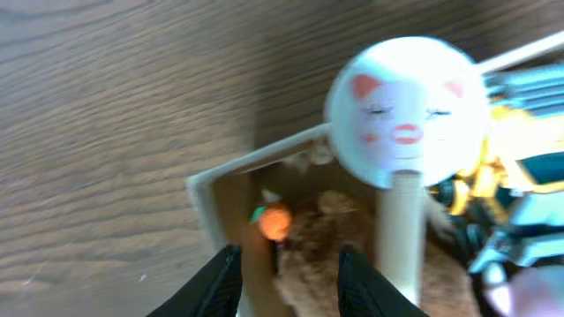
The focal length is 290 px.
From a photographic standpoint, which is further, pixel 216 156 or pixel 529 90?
pixel 216 156

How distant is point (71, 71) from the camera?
9.31 inches

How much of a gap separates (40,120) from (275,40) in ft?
0.687

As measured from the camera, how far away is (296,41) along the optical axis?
8.20 inches

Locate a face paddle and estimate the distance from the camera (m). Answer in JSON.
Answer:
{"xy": [406, 114], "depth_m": 0.092}

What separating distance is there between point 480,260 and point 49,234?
1.021 feet

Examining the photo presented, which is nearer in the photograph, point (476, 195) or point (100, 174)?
point (476, 195)

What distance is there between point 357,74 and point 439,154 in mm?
37

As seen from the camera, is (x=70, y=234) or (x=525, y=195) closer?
(x=525, y=195)

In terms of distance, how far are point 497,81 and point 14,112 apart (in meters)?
0.343

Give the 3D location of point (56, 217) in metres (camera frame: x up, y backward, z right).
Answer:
(-0.050, -0.240, -0.190)

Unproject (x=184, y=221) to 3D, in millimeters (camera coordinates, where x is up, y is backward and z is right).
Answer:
(-48, -223, -76)

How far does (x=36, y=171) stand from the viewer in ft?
0.796

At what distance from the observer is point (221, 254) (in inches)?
3.34

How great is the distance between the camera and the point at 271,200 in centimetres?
20.1

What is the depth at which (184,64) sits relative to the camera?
221mm

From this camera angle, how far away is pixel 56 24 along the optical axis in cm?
23.8

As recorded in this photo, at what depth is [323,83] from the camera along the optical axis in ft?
0.674
